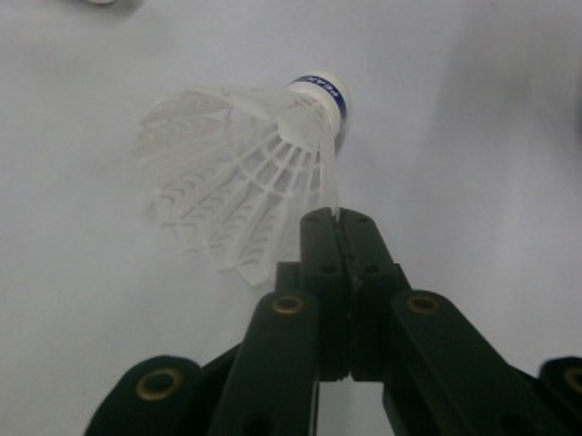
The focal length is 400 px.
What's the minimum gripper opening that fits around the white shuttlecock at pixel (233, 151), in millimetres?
60mm wide.

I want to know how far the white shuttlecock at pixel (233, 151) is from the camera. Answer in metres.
The depth is 0.13m.

